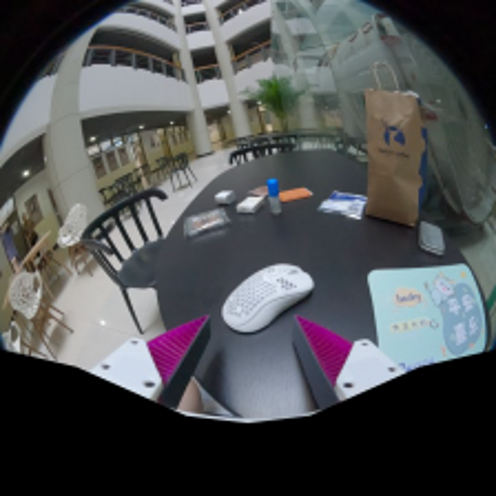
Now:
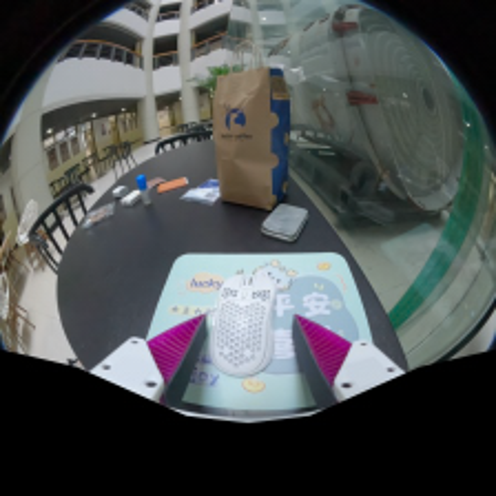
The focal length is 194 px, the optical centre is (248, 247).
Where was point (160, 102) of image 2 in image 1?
[209, 116]
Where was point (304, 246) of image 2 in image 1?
[449, 259]
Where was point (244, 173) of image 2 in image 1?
[399, 190]
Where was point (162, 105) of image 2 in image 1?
[211, 118]
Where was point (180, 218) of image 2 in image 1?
[336, 230]
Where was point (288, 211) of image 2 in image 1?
[429, 228]
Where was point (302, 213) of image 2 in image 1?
[438, 230]
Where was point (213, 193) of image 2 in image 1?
[355, 207]
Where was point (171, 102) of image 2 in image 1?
[220, 116]
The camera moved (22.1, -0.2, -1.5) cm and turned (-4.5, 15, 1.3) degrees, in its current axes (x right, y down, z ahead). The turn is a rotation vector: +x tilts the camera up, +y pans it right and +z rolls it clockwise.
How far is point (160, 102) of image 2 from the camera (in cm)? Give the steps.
Same point in image 1: (209, 116)
Lens distortion: too large to triangulate
Depth: about 527.0 cm
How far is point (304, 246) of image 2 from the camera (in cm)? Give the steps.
Same point in image 1: (449, 259)
Lens distortion: too large to triangulate
Depth: about 30.3 cm
